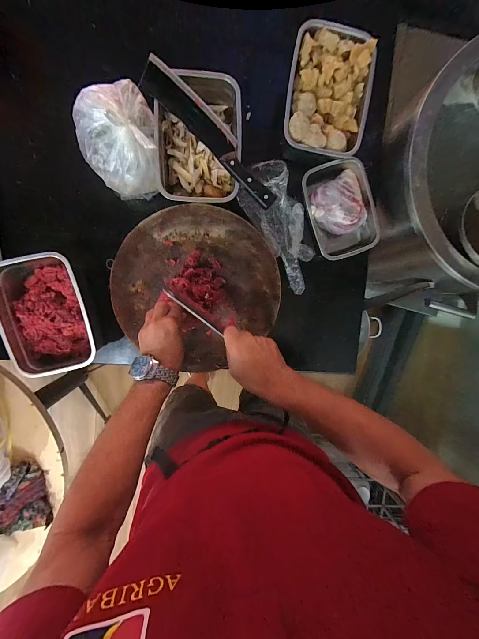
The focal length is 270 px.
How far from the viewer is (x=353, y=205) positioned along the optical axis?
0.534 meters

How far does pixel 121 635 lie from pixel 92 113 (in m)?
0.612

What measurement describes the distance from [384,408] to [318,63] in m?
1.366

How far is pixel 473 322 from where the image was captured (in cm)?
124.0

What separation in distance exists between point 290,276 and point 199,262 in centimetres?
20.0

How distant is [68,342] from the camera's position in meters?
0.541

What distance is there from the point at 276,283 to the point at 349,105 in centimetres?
34.2

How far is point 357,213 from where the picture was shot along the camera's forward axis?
53.4cm

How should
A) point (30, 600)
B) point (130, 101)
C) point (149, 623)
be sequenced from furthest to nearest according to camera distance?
1. point (130, 101)
2. point (30, 600)
3. point (149, 623)

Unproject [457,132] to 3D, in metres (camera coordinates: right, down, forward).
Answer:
(0.445, -0.382, 0.558)

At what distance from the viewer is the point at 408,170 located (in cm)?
51.2

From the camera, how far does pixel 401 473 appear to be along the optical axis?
33.8 centimetres

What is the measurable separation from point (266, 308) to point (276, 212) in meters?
0.202

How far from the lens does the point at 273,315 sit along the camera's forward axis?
0.578 m

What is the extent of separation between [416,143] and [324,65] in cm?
21.3

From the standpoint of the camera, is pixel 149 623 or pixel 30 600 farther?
pixel 30 600

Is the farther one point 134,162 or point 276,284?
point 276,284

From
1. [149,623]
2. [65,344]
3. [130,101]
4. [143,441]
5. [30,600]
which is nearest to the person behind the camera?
[149,623]

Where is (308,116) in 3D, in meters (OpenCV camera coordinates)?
(0.124, -0.363, 0.490)

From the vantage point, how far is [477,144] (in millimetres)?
541

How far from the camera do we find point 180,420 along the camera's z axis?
23.64 inches

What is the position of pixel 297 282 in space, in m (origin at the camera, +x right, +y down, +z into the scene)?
(0.126, -0.082, 0.601)

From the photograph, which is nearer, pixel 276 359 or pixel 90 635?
pixel 90 635
